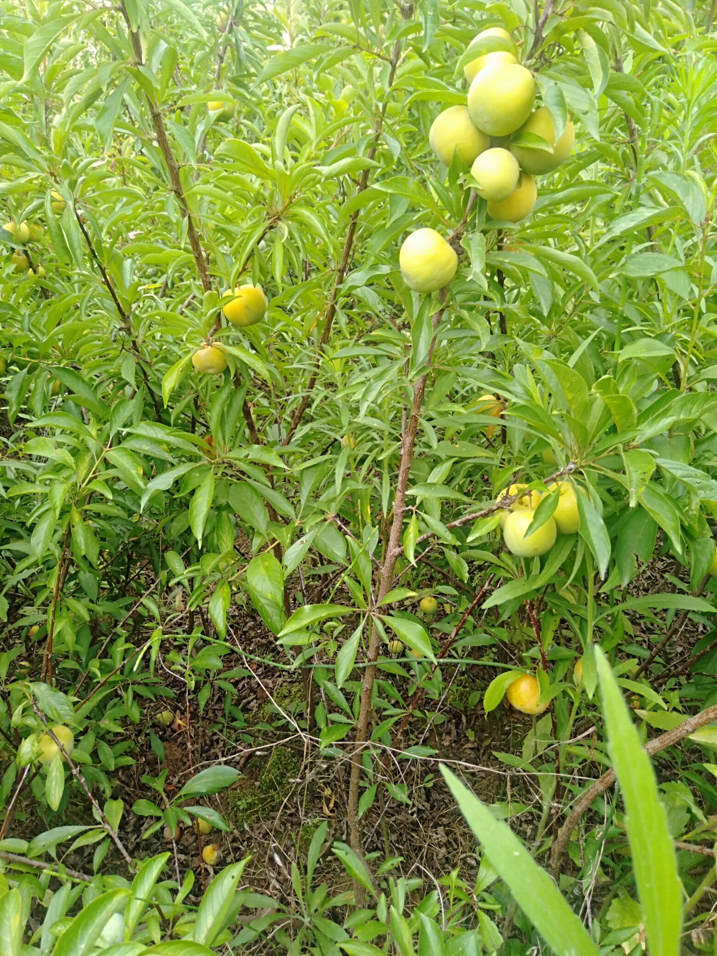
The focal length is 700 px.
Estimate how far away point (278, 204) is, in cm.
59.1
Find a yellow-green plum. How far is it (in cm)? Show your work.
Position in the image: (501, 98)
Opposite edges: (484, 132), (518, 63)
Apparent span = √((518 - 484)² + (132 - 63)²) = 77 px
Real span ≈ 4.8 cm
Depth = focal length × real span / apparent span = 700 × 4.8 / 77 = 43.6 cm
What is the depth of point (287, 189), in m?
0.576
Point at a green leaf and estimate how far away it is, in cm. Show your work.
Position in the image: (217, 904)
Opposite edges: (200, 942), (243, 859)
Apparent span = √((243 - 200)² + (942 - 859)²) = 93 px
Real span ≈ 6.0 cm
Depth = focal length × real span / apparent span = 700 × 6.0 / 93 = 45.2 cm
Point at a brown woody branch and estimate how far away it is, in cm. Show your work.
Position in the image: (382, 593)
Opposite edges: (356, 853), (444, 291)
Apparent span = √((444 - 356)² + (853 - 291)²) = 569 px
Real span ≈ 49.5 cm
Depth = focal length × real span / apparent span = 700 × 49.5 / 569 = 60.9 cm
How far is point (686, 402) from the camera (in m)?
0.481
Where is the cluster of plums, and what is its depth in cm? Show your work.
Position in the image: (488, 151)
Opposite edges: (435, 291), (517, 52)
Apparent span = √((517 - 435)² + (291 - 52)²) = 253 px
Real span ≈ 16.8 cm
Depth = focal length × real span / apparent span = 700 × 16.8 / 253 = 46.5 cm
